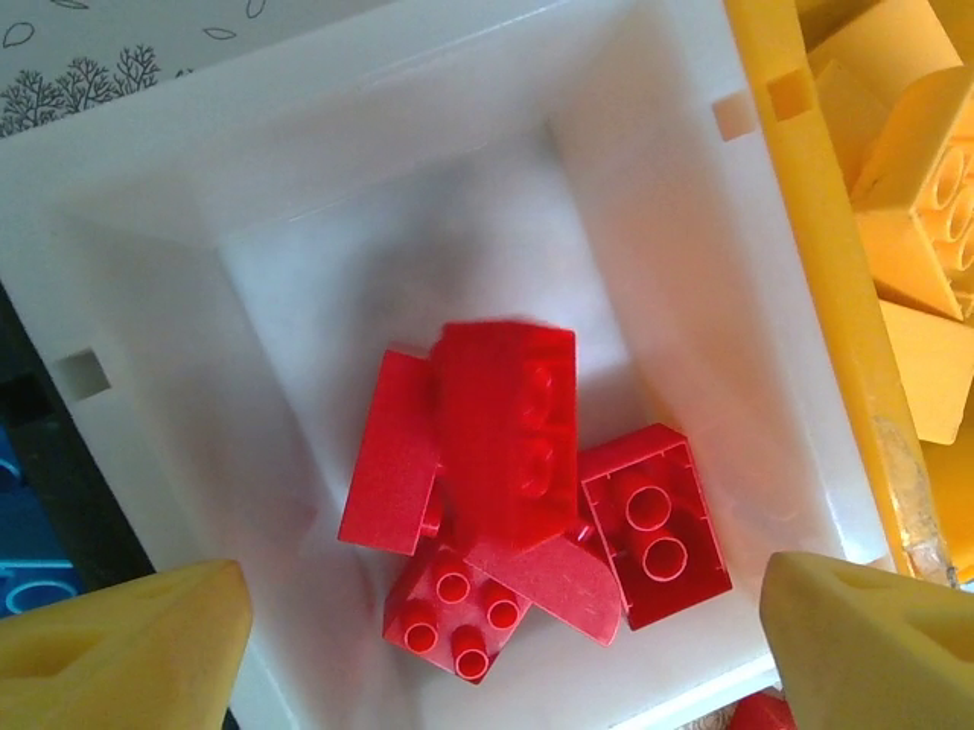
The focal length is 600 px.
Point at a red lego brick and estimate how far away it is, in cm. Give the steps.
Position in the image: (641, 485)
Edges: (624, 436), (684, 607)
Size in pixels = √((684 − 624)² + (607 − 436)²) = 181 px
Real size ≈ 5.1 cm
Distance from the camera = focal length × real size ÷ size in pixels = 600 × 5.1 ÷ 181 = 16.9 cm
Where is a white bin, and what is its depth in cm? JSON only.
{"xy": [224, 236], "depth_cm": 15.0}
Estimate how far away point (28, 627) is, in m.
0.071
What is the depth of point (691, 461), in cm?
16.2
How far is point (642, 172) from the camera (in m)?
0.127
